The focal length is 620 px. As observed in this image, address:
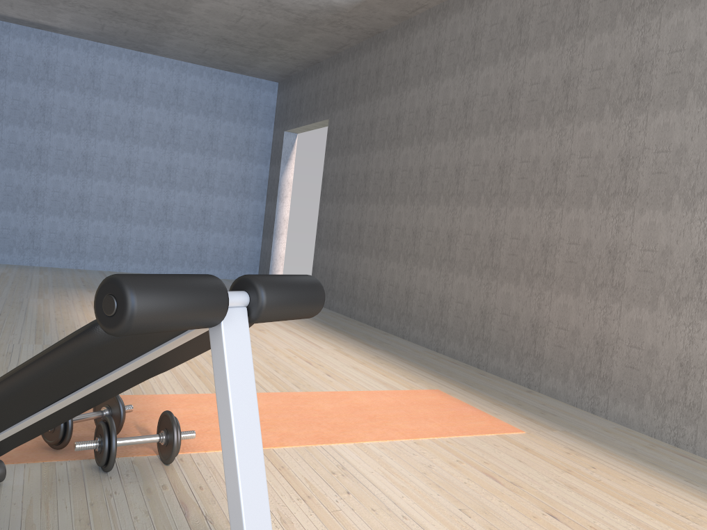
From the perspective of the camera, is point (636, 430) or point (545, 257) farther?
point (545, 257)

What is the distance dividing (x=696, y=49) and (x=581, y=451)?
1.99 metres

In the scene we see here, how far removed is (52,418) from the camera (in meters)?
1.36

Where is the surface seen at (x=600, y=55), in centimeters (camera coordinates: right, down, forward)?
(140, -119, 350)

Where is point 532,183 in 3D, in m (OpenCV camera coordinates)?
(1.14, -0.52, 3.91)

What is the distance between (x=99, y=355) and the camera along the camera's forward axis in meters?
0.96

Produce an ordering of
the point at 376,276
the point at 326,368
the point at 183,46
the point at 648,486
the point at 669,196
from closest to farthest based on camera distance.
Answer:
the point at 648,486
the point at 669,196
the point at 326,368
the point at 376,276
the point at 183,46

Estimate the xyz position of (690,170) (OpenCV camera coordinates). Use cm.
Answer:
(162, -46, 296)

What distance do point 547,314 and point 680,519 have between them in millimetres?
1736

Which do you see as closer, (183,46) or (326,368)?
(326,368)

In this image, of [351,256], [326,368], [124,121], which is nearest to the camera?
[326,368]

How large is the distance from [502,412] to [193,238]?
590cm

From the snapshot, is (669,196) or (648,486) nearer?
(648,486)

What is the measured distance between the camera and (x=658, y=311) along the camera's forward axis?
3.05 m

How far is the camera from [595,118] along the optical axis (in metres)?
3.50

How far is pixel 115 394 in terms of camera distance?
1354 millimetres

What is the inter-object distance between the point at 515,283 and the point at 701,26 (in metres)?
1.74

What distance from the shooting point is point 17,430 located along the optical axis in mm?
1317

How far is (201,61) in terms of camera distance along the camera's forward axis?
7825 mm

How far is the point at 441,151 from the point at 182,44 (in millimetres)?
3893

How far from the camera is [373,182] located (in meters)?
5.82

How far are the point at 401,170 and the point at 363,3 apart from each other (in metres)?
1.43

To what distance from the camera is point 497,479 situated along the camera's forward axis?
2.25 m
